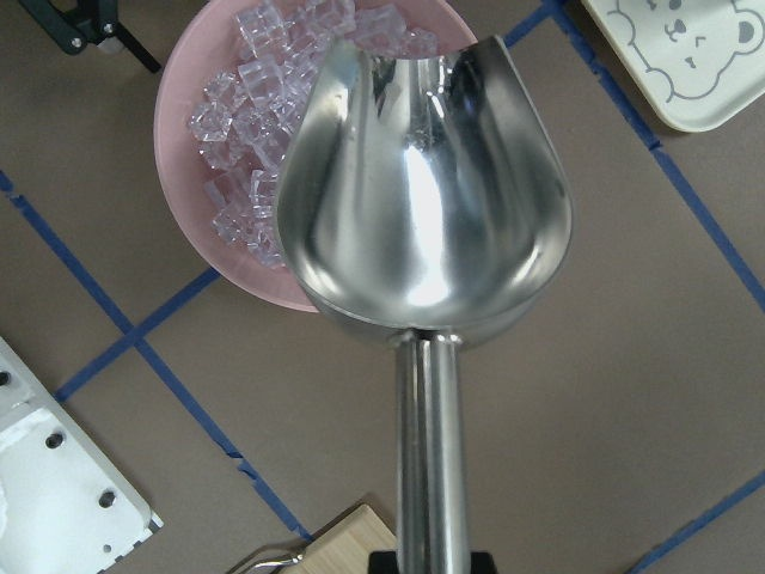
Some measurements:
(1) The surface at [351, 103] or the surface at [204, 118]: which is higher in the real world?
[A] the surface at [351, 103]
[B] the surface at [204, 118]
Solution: A
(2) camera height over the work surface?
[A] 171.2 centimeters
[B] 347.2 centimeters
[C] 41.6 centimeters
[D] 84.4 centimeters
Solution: C
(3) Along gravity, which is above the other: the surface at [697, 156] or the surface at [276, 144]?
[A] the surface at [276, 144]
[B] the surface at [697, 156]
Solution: A
